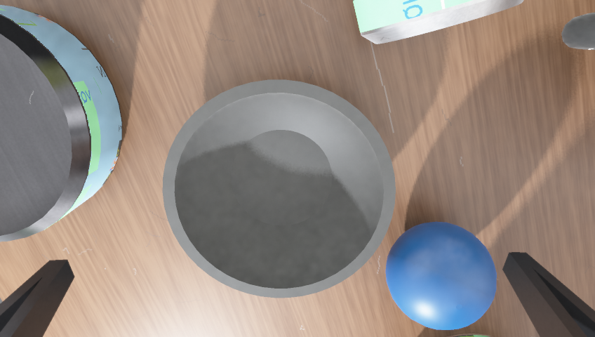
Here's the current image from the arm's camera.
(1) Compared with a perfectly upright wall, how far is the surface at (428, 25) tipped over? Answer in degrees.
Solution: 38
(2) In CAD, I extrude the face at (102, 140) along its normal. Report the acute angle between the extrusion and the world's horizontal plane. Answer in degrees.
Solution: 0
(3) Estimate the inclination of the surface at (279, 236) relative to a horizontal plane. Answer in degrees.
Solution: 36
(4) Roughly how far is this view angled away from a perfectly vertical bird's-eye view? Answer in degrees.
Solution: 17
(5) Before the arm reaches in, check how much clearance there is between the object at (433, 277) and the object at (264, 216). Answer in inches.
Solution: 0.3
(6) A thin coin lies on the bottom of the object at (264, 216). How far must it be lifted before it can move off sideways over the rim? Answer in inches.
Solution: 0.9
